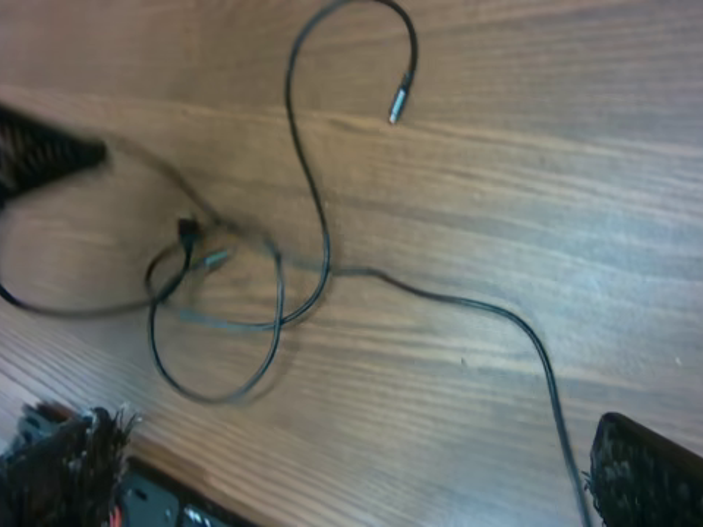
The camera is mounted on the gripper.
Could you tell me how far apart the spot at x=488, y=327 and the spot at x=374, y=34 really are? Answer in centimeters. 28
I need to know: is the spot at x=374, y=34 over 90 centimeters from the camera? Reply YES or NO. NO
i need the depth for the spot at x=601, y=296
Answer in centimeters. 32
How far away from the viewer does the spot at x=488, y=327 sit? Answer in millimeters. 351
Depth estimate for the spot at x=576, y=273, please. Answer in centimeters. 33
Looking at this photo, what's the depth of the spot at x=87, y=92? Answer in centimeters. 60
